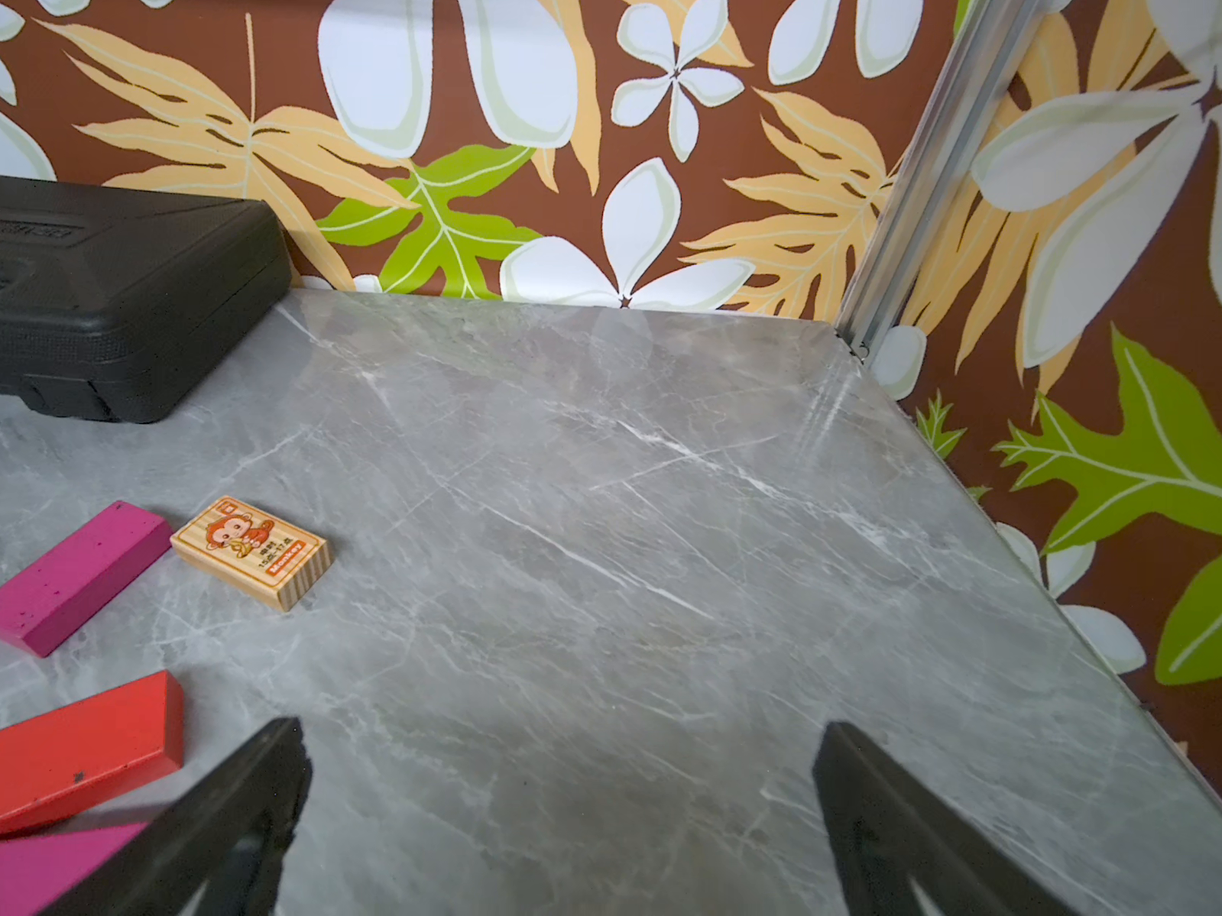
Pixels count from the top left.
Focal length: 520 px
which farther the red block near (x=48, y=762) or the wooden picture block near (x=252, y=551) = the wooden picture block
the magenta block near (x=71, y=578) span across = 1.2 inches
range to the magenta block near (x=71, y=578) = 8.1 inches
